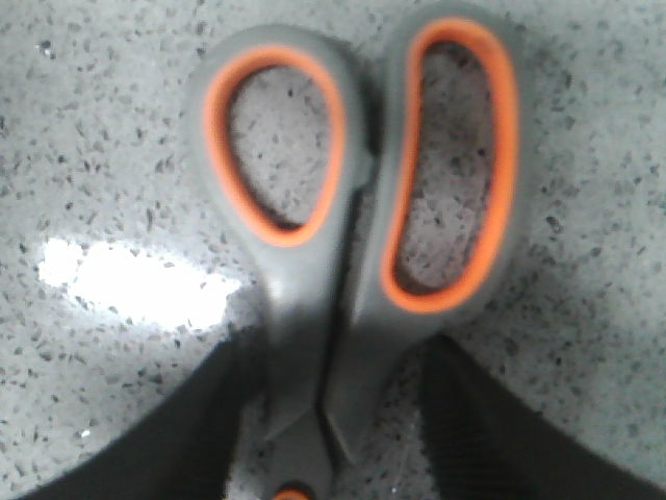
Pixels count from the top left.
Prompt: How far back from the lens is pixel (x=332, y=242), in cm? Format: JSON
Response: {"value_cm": 11.4}

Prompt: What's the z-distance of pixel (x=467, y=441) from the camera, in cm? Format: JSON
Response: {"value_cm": 8.4}

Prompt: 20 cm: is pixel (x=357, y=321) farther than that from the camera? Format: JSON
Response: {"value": false}

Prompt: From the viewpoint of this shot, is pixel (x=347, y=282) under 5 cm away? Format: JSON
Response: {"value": false}

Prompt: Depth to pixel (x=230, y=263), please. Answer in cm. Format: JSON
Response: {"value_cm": 12.5}

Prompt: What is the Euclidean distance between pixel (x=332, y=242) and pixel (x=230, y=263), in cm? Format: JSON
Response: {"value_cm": 2.8}

